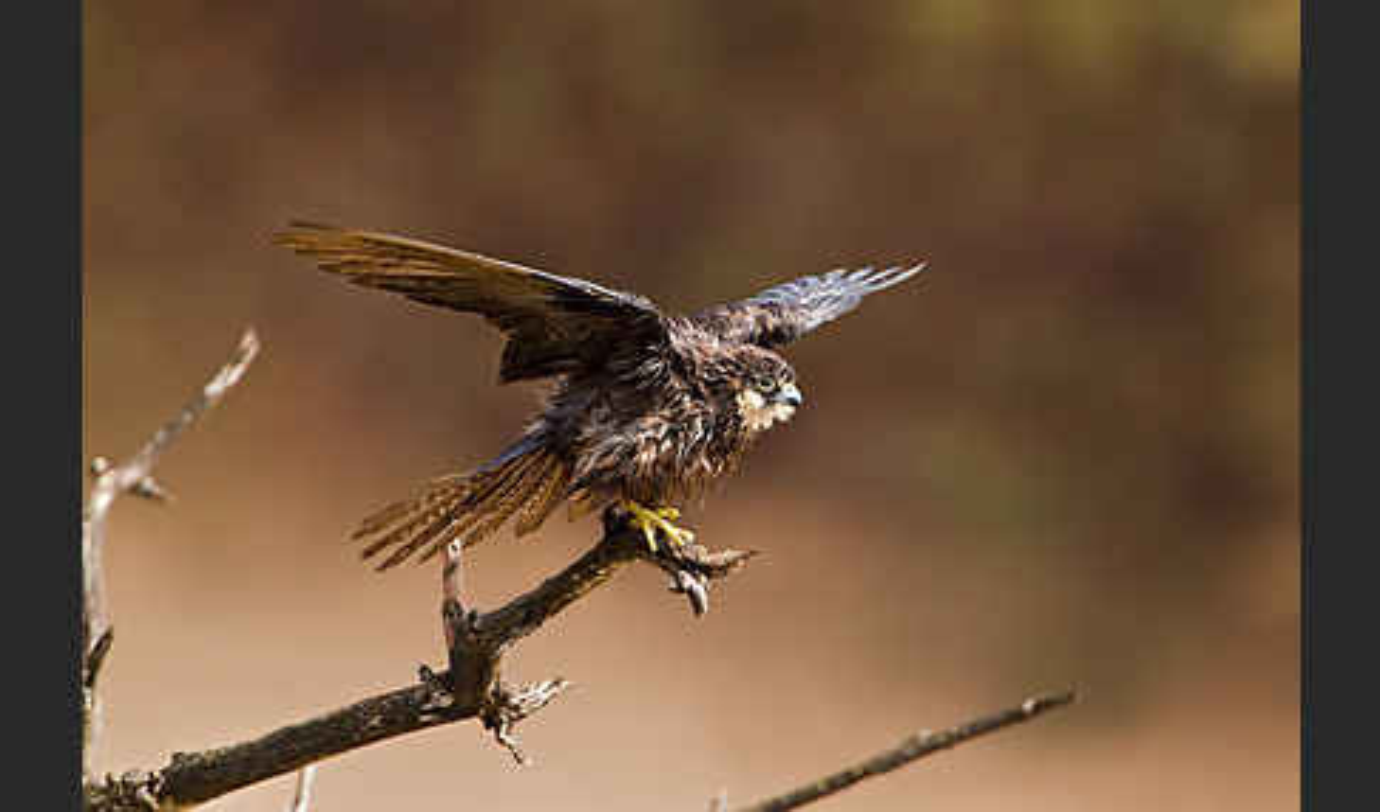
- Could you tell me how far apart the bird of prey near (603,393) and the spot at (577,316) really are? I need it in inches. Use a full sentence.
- The segment joining the bird of prey near (603,393) and the spot at (577,316) has a length of 3.1 inches.
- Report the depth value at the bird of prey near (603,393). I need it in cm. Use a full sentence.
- The bird of prey near (603,393) has a depth from the camera of 211.7 centimeters.
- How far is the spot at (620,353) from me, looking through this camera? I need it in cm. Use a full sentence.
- The camera sees the spot at (620,353) at a depth of 213.1 centimeters.
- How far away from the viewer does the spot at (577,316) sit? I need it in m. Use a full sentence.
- From where the picture was taken, the spot at (577,316) is about 2.084 meters away.
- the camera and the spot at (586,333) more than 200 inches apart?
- nope
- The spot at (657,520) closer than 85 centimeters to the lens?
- nope
